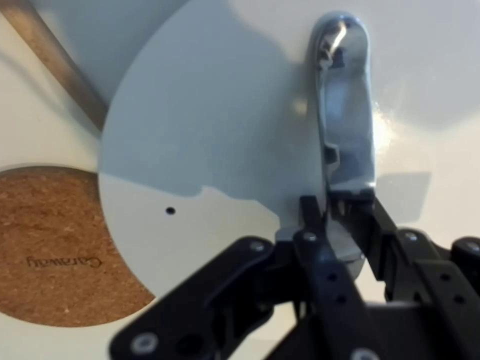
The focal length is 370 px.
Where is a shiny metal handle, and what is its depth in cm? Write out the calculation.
Position in the image: (342, 50)
Edge pixels: (318, 106), (371, 104)
Apparent size = sqrt((371 - 318)^2 + (106 - 104)^2) = 53 px
Real size ≈ 2.0 cm
Distance from the camera = focal length * real size / apparent size = 370 * 2.0 / 53 = 14.0 cm
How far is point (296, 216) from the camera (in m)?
0.18
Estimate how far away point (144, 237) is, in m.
0.17
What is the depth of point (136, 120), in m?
0.15
